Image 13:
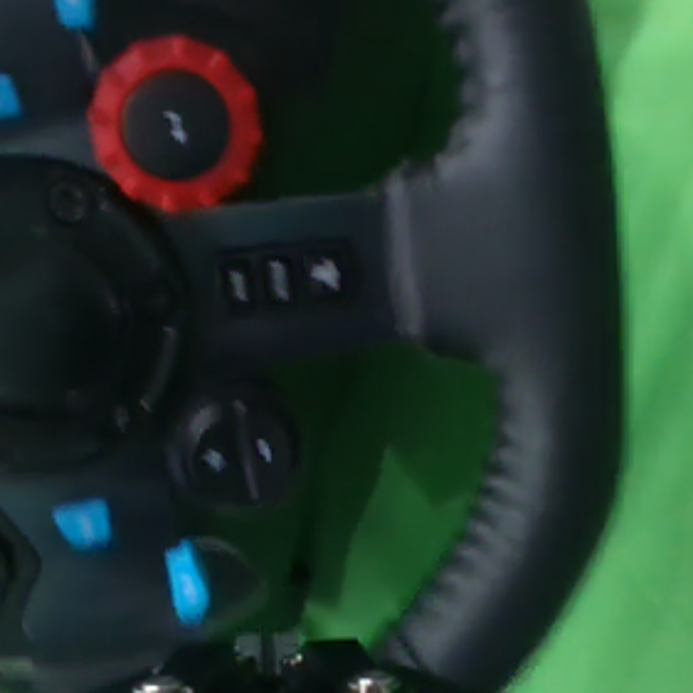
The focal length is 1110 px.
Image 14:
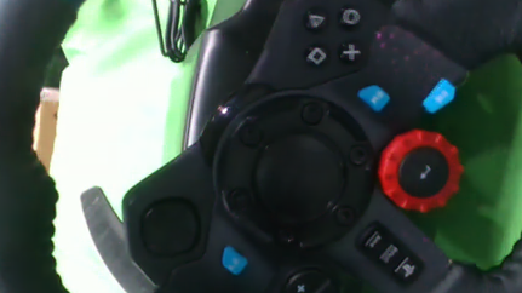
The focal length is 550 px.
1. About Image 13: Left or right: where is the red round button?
Left.
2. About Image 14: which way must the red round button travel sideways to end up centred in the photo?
Left.
